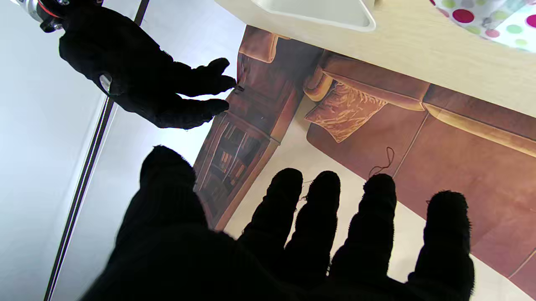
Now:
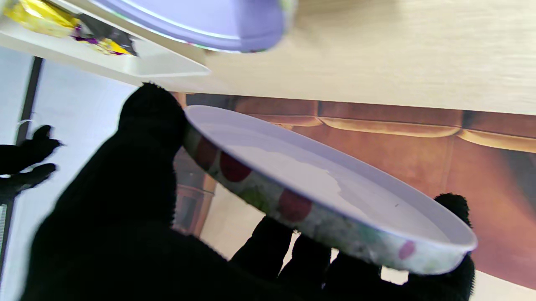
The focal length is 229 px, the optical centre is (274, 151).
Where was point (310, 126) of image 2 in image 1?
[408, 108]
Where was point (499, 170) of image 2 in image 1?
out of view
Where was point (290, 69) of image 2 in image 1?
[456, 46]
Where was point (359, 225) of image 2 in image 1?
moved
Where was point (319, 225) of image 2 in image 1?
moved
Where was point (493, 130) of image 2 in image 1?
out of view
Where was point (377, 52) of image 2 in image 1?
out of view
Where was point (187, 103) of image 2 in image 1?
[279, 48]
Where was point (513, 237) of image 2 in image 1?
out of view
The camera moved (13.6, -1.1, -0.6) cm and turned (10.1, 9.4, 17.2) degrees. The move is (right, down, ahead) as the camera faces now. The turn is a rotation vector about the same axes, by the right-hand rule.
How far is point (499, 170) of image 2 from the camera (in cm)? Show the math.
In image 1: out of view, so can't triangulate
Depth by eye ≈ 48.5 cm
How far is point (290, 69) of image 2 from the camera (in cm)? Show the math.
In image 1: (456, 46)
Lens distortion: small
With the camera's turn undone = (456, 46) rotated by (-10.1, -9.4, -17.2) degrees = (365, 63)
Disparity in x = 365 - 290 = 75 px
Pixels from centre = 365 - 274 = 91 px
Depth = (focal length * move right - pixels from centre * move ahead) / disparity = (229 * 13.6 - 91 * (-0.6)) / 75 = (3114.4 - (-54.6)) / 75 = 3169 / 75 = 42.3 cm
